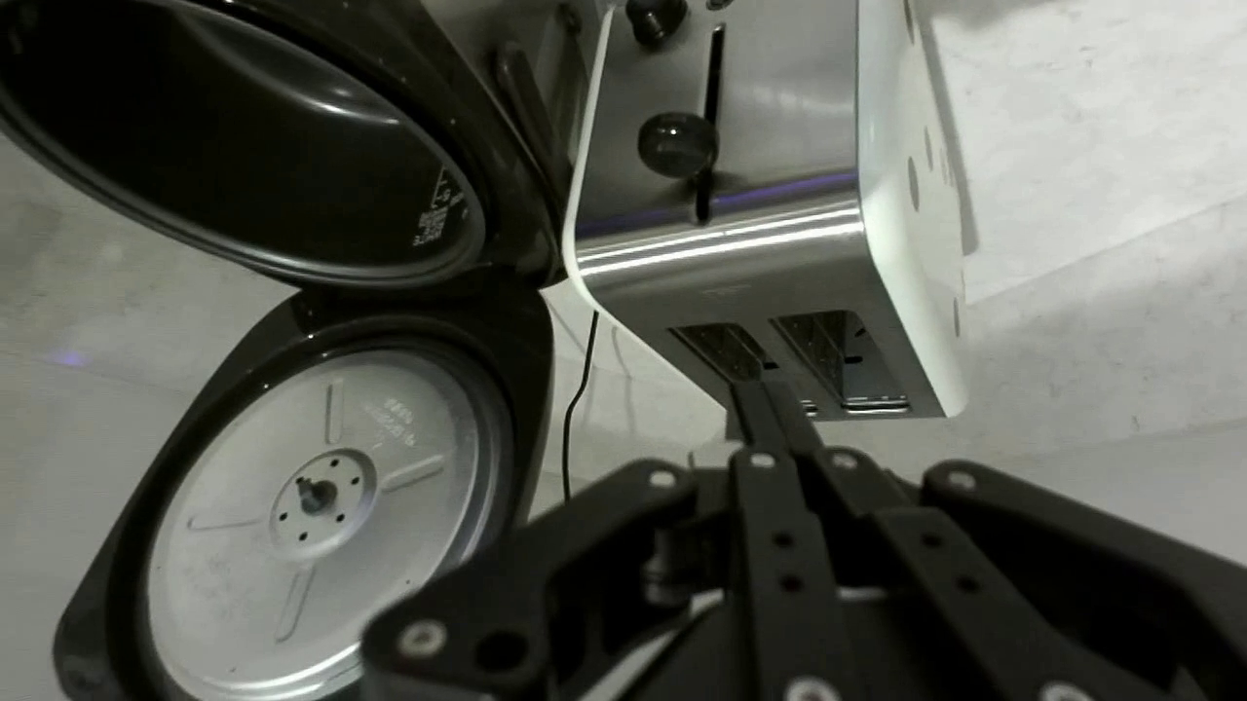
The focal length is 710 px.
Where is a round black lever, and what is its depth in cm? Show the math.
Position in the image: (677, 139)
Endpoints: (638, 145), (718, 145)
Size in pixels = 718 − 638 = 80 px
Real size ≈ 3.2 cm
Depth = focal length × real size ÷ size in pixels = 710 × 3.2 ÷ 80 = 28.4 cm
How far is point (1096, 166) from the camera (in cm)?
48.2
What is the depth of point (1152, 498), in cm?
48.5
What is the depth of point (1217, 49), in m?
0.388
